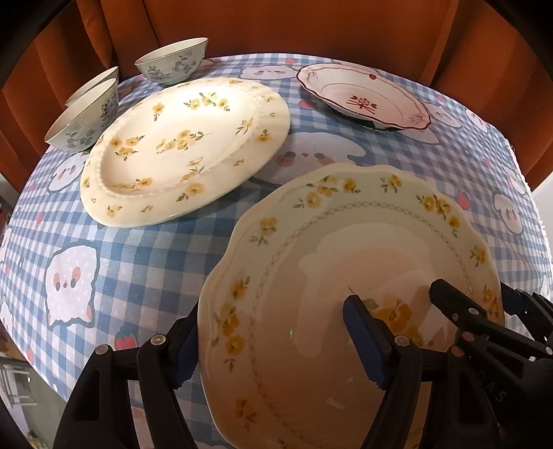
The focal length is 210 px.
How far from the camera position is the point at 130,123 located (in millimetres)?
167

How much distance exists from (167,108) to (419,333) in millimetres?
324

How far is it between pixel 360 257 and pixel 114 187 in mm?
200

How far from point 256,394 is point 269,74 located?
39.2 centimetres

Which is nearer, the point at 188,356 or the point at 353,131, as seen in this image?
the point at 188,356

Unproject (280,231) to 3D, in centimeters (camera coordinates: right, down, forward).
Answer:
(0.1, -0.6, 12.1)

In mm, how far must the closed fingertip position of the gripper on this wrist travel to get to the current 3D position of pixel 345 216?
68

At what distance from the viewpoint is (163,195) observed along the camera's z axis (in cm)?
11.8

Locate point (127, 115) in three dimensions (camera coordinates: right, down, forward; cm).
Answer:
(-17.4, -14.5, 16.6)

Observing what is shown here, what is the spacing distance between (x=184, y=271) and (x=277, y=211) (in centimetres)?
7.6

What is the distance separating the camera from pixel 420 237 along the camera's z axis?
0.14m

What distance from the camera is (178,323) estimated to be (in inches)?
3.26

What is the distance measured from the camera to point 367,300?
124 millimetres

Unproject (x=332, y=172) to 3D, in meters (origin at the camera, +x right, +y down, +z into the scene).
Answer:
(0.033, -0.043, 0.126)

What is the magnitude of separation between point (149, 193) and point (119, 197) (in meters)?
0.03

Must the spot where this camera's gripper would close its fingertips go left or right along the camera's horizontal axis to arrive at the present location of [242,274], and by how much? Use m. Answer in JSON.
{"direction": "left", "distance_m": 0.018}

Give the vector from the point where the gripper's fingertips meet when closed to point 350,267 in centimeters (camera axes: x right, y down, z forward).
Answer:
(4.6, -1.8, 0.1)

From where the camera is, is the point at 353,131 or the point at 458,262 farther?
the point at 353,131

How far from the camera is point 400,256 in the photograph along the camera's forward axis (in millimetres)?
135

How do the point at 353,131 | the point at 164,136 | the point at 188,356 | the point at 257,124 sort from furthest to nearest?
the point at 353,131 → the point at 164,136 → the point at 257,124 → the point at 188,356

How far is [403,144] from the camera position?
0.669ft

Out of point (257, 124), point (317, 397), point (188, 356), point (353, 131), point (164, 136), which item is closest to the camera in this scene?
point (188, 356)

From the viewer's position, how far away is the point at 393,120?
0.21 m

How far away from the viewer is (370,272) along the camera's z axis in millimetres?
131

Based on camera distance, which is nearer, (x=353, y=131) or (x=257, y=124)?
(x=257, y=124)

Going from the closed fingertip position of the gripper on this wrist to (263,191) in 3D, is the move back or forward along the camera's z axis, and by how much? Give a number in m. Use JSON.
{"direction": "forward", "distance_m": 0.032}

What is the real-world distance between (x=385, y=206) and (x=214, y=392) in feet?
0.50
